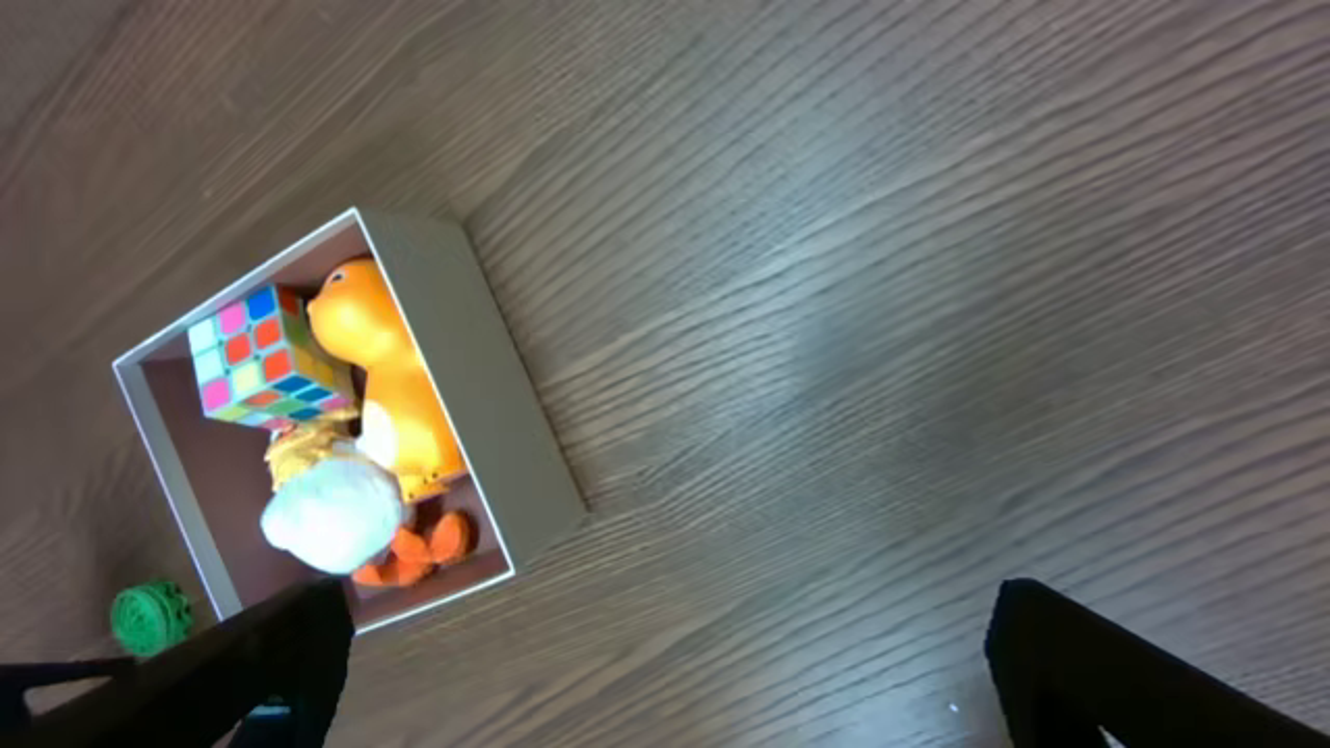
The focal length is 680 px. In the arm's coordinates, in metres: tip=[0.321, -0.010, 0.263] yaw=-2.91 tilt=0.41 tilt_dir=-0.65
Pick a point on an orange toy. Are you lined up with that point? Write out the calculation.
Orange toy: pixel (408, 443)
Going straight down, the gripper lands at: (800, 379)
Gap right in the picture: about -0.194 m
Gap up in the picture: about -0.032 m
Picture right, in the arm's axes = (cos(yaw), sin(yaw)) = (cos(-2.91), sin(-2.91)) = (-0.973, -0.230)
Picture up, in the arm's axes = (-sin(yaw), cos(yaw)) = (0.230, -0.973)
Move = gap right * picture right + gap up * picture up = -0.194 * (-0.973, -0.230) + (-0.032) * (0.230, -0.973) = (0.181, 0.076) m
Target = tip + move = (0.321, -0.010) + (0.181, 0.076) = (0.502, 0.066) m
Length of the move = sqrt(0.181^2 + 0.076^2) = 0.196 m
Lined up (within 0.02 m)? 0.196 >= 0.02, so no
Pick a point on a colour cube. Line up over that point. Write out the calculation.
Colour cube: pixel (275, 383)
Going straight down, the gripper lands at: (800, 379)
Gap right in the picture: about -0.273 m
Gap up in the picture: about -0.003 m
Picture right, in the arm's axes = (cos(yaw), sin(yaw)) = (cos(-2.91), sin(-2.91)) = (-0.973, -0.230)
Picture up, in the arm's axes = (-sin(yaw), cos(yaw)) = (0.230, -0.973)
Move = gap right * picture right + gap up * picture up = -0.273 * (-0.973, -0.230) + (-0.003) * (0.230, -0.973) = (0.265, 0.066) m
Target = tip + move = (0.321, -0.010) + (0.265, 0.066) = (0.586, 0.056) m
Length of the move = sqrt(0.265^2 + 0.066^2) = 0.273 m
Lined up already (within 0.02 m)? 0.273 >= 0.02, so no
